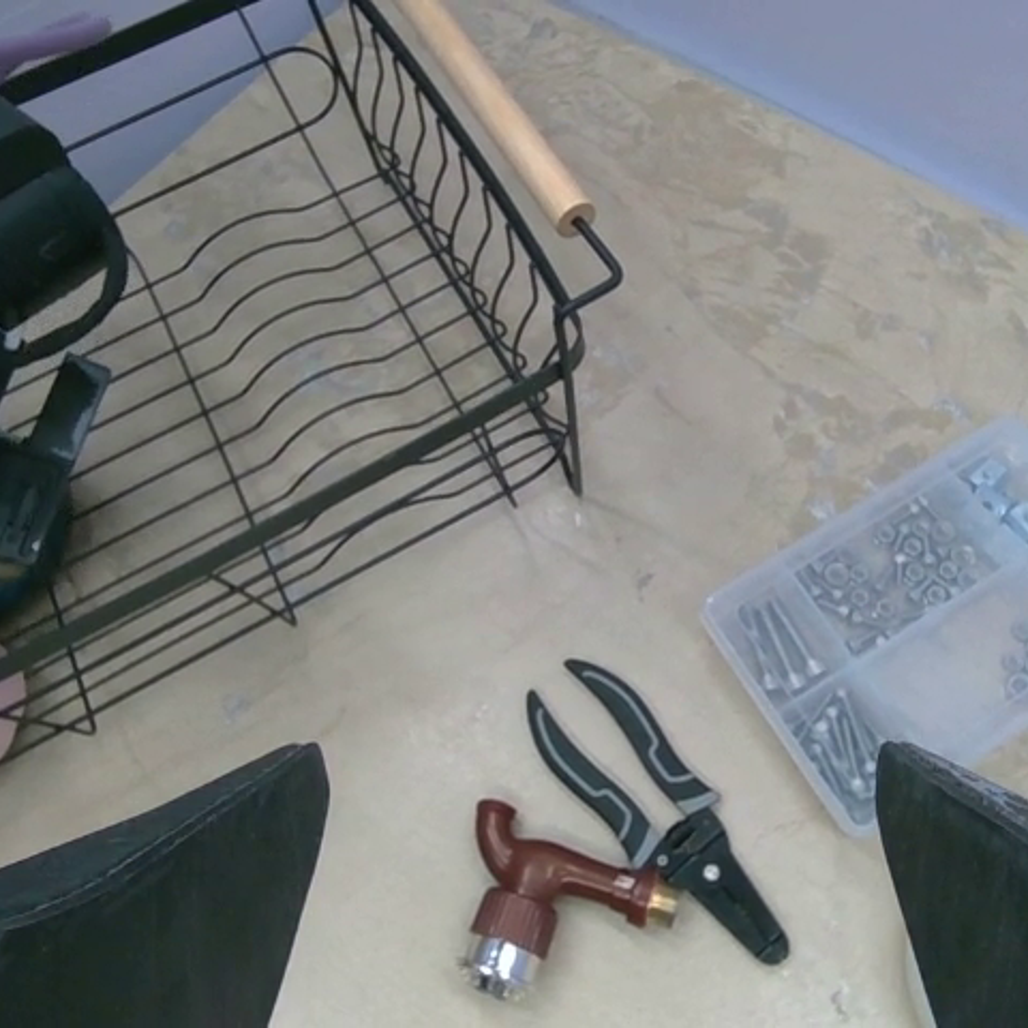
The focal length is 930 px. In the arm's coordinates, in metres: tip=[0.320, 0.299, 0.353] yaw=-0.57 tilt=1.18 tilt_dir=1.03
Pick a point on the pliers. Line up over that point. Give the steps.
Pliers: at (692, 855)
Going straight down, the gripper lands at: (655, 892)
Gap right in the image: about 0.018 m
Gap up in the image: about 0.018 m
Image right, in the arm's axes = (cos(yaw), sin(yaw)) = (cos(-0.57), sin(-0.57)) = (0.842, -0.540)
Image up, in the arm's axes = (-sin(yaw), cos(yaw)) = (0.540, 0.842)
Move = gap right * image right + gap up * image up = 0.018 * (0.842, -0.540) + 0.018 * (0.540, 0.842) = (0.025, 0.005) m
Target = tip + move = (0.320, 0.299) + (0.025, 0.005) = (0.345, 0.304) m
Length of the move = sqrt(0.025^2 + 0.005^2) = 0.025 m
Lined up already (within 0.02 m)? 0.025 >= 0.02, so no
